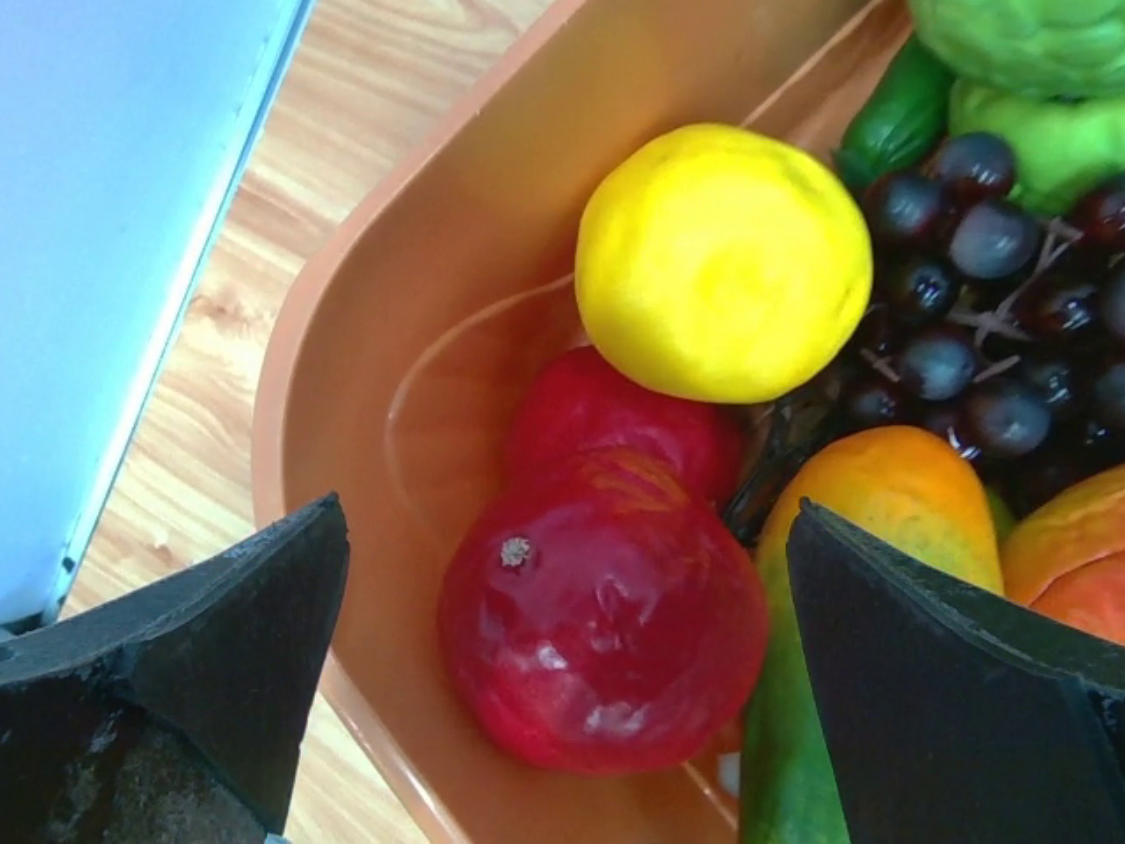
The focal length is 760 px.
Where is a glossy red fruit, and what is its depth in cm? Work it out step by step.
Position in the image: (598, 607)
Opposite edges: (485, 509), (713, 737)
Apparent size = √((713 − 485)² + (737 − 509)²) = 322 px
Actual size ≈ 6.8 cm
Depth = focal length × actual size ÷ apparent size = 760 × 6.8 ÷ 322 = 16.0 cm
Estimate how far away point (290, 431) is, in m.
0.158
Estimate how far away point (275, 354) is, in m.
0.156
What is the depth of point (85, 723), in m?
0.068
